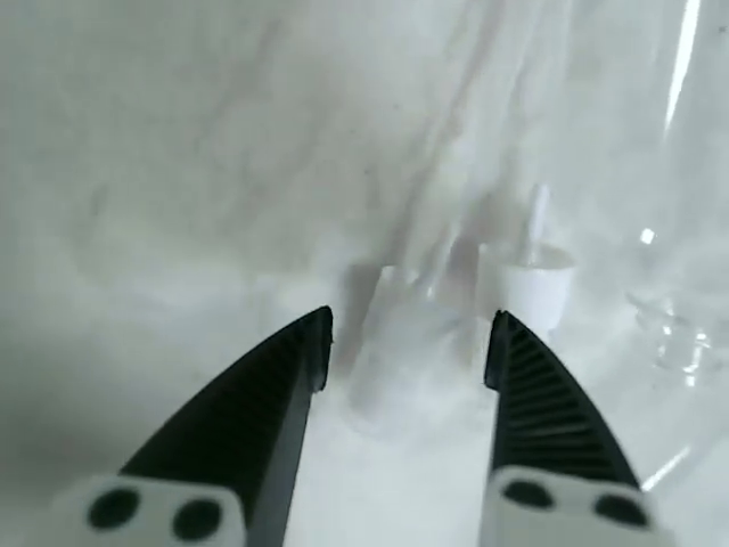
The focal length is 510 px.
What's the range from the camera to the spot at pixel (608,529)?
7.1 cm

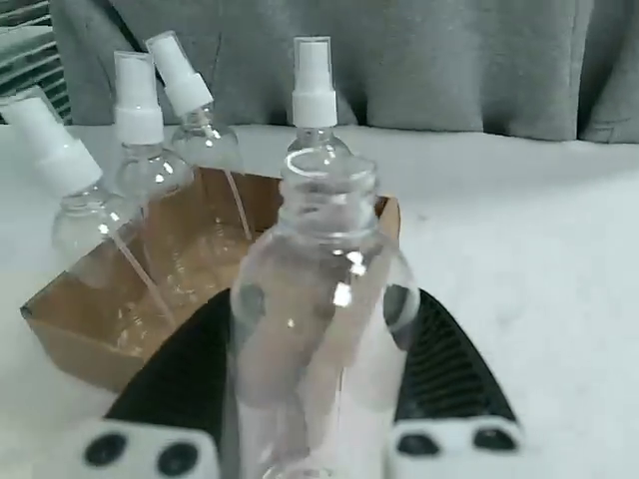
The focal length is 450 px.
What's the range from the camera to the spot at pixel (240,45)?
41.2 cm

